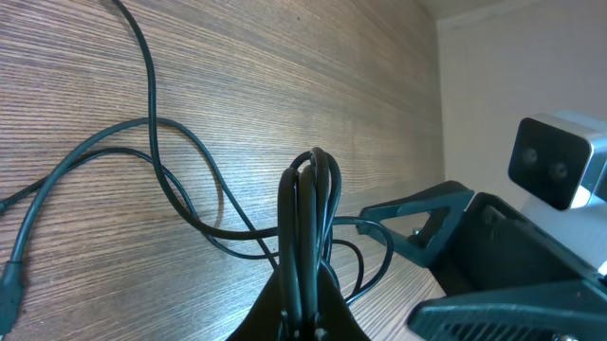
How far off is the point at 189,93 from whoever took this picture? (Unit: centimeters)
22.9 centimetres
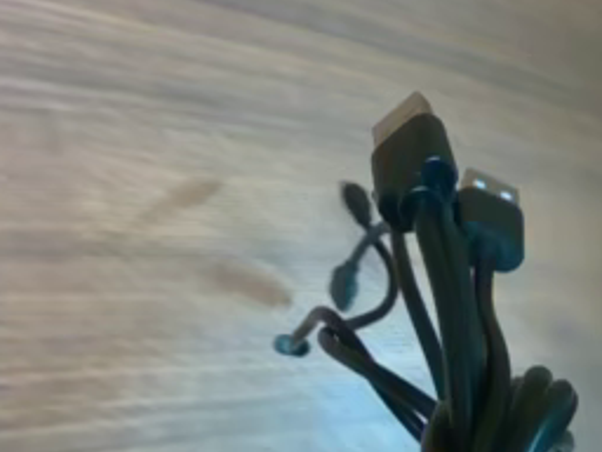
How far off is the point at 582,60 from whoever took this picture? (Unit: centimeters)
44.3 centimetres
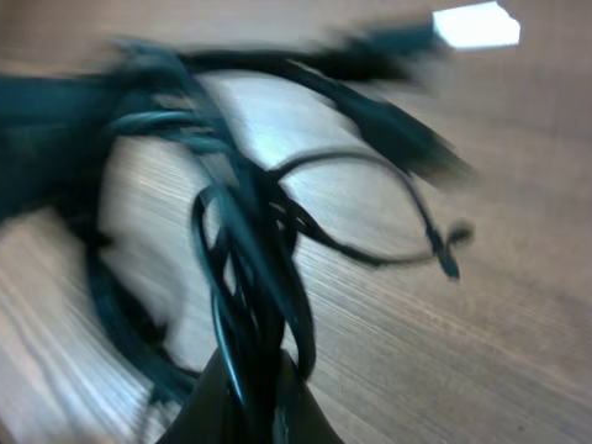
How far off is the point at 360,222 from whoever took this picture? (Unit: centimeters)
33.3 centimetres
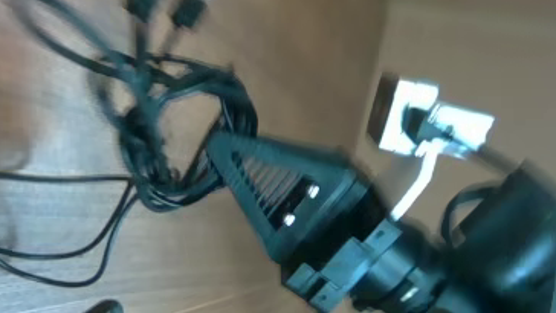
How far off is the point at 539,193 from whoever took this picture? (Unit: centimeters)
26.9 centimetres
